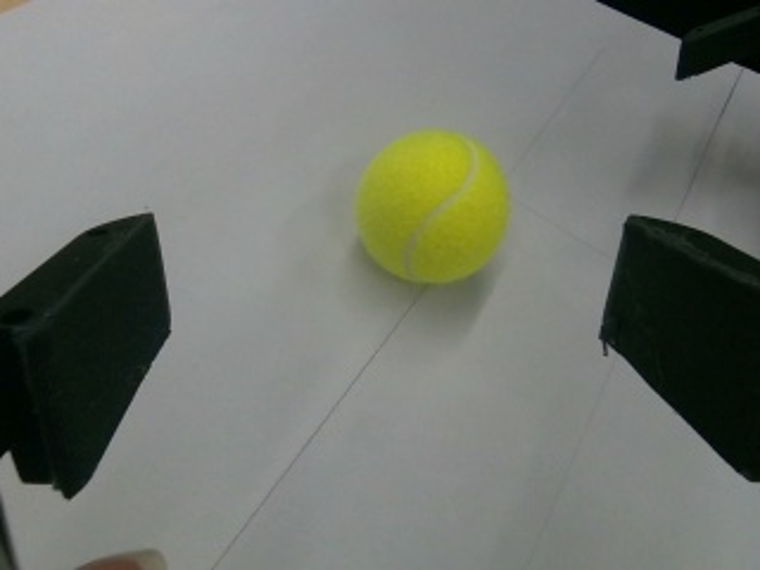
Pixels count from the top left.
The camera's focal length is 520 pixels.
The physical width of the tennis ball at pixel (433,205) comes out to 6 centimeters.
The tennis ball at pixel (433,205) has a depth from the camera of 20 centimeters.
